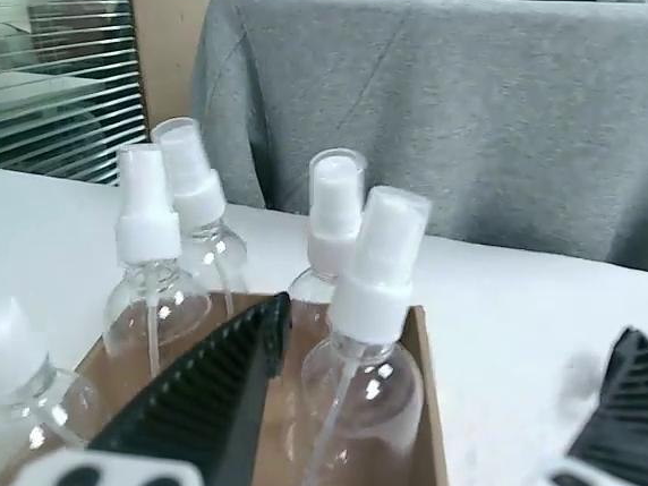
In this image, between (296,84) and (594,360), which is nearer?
(594,360)

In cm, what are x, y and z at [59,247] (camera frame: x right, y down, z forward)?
(-20.2, 0.3, 39.5)

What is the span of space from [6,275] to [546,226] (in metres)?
0.390

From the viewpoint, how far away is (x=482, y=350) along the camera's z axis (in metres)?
0.308

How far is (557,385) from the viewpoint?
0.282 meters

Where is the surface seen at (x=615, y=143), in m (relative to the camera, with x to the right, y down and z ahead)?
(0.200, -0.068, 0.349)

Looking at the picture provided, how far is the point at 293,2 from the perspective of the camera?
1.276 ft

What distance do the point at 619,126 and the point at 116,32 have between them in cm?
80.5

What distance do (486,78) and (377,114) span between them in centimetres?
8.2

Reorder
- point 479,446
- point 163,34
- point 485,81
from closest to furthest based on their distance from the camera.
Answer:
point 479,446
point 485,81
point 163,34

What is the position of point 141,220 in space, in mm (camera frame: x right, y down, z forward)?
(-62, -8, 173)

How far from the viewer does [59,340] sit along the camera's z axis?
30.2 cm

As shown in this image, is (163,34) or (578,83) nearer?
(578,83)

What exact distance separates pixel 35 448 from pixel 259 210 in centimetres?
34.4

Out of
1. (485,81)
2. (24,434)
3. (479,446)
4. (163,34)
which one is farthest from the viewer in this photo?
(163,34)

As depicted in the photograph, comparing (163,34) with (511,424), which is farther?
(163,34)

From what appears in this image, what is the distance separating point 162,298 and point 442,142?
263 mm

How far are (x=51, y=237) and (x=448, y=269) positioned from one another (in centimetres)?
31.2

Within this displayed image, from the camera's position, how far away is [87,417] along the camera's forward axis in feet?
0.481

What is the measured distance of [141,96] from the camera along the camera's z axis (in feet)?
3.004

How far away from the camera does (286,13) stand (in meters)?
0.394

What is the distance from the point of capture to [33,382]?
0.432 ft

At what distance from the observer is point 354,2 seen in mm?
367
